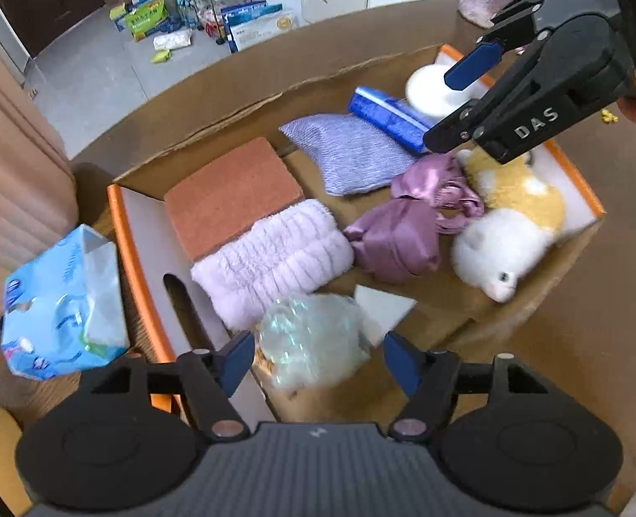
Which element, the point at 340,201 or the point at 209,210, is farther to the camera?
the point at 340,201

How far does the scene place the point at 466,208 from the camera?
0.232 m

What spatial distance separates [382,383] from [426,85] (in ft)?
0.832

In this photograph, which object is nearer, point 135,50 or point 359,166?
point 359,166

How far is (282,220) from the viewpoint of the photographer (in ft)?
0.653

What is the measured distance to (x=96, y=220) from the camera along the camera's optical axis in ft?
0.860

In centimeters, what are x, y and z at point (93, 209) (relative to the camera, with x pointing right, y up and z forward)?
(-24.0, 5.3, 26.7)

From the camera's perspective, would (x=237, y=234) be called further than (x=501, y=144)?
Yes

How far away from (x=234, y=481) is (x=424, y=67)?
319 mm

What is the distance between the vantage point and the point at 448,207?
232 mm

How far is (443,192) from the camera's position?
0.727 feet

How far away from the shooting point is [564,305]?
8.78 inches

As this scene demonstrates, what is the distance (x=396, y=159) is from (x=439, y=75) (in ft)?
0.323

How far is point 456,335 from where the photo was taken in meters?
0.212

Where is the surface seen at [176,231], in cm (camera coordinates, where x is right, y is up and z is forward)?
(-10.7, 2.1, 21.7)

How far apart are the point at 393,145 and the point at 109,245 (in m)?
0.264

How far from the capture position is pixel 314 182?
0.864 feet
